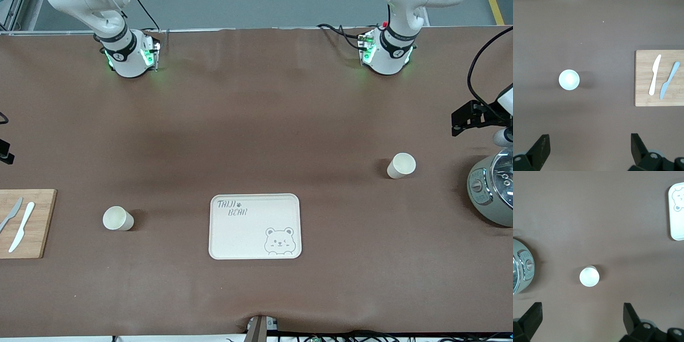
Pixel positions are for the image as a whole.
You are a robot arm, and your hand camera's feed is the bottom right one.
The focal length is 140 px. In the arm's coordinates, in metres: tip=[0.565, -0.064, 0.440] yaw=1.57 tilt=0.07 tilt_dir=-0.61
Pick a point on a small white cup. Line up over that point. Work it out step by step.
Small white cup: pixel (589, 277)
Spot straight below the gripper: (593, 257)
Gap right in the image ≈ -0.012 m
Gap up in the image ≈ -0.060 m
Image right, in the arm's axes = (cos(yaw), sin(yaw)) = (cos(1.57), sin(1.57)) = (0.001, 1.000)
Image up, in the arm's axes = (-sin(yaw), cos(yaw)) = (-1.000, 0.001)
Move = gap right × image right + gap up × image up = -0.012 × (0.001, 1.000) + (-0.060) × (-1.000, 0.001) = (0.060, -0.012) m
Goal = tip + move = (0.565, -0.064) + (0.060, -0.012) = (0.625, -0.076) m
Length of the move = √(0.060² + (-0.012)²) = 0.061 m
Lined up before the move (within 0.02 m)? 0.061 ≥ 0.02, so no
